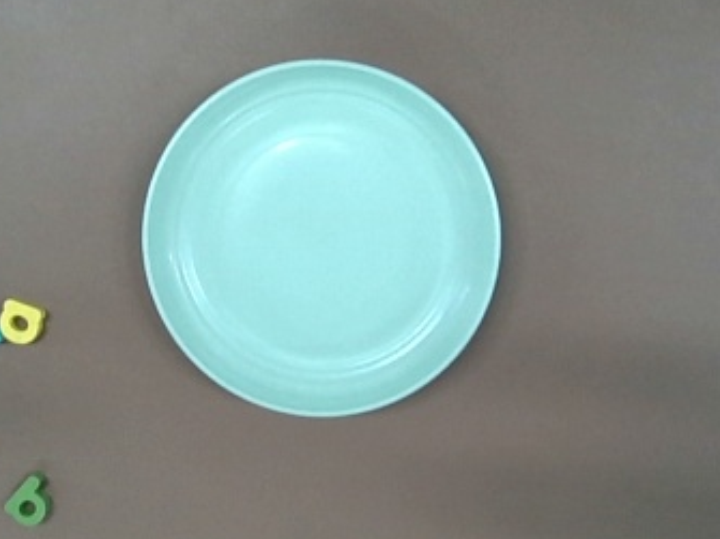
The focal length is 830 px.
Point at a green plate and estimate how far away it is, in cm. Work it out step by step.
Pixel: (321, 235)
Edges: (142, 239), (501, 239)
Size in the image = 501 − 142 = 359 px
True size ≈ 19.9 cm
Depth = focal length × true size / size in the image = 830 × 19.9 / 359 = 46.0 cm
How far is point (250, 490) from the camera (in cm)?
52.1
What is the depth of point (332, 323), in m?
0.490
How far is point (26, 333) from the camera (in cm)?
50.5
